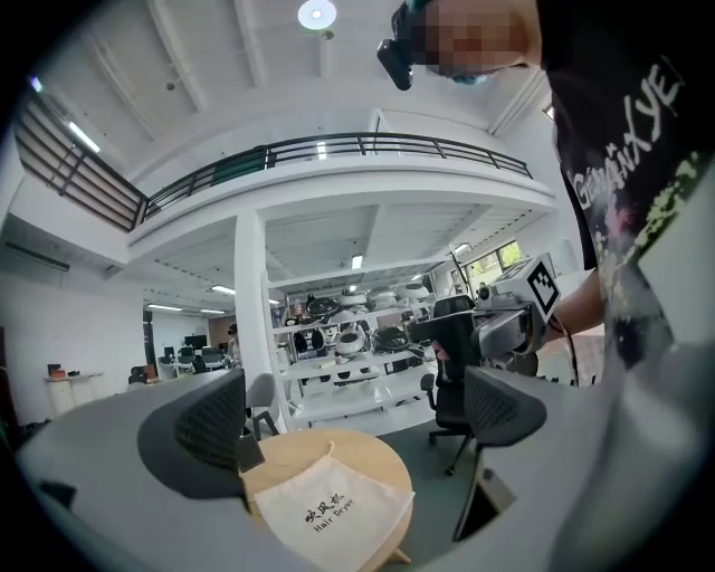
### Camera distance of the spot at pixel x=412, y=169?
1.67 meters

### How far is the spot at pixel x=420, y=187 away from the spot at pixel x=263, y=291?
1.97 meters

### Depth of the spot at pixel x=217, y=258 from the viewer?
2.48 meters

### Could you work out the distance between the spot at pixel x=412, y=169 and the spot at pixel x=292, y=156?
1.63 meters

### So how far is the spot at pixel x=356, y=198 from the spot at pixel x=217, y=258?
2.71 meters

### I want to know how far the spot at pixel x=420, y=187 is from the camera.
1.67 meters

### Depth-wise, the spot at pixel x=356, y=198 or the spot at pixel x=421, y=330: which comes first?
the spot at pixel x=421, y=330

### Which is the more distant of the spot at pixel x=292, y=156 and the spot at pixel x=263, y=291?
the spot at pixel x=292, y=156

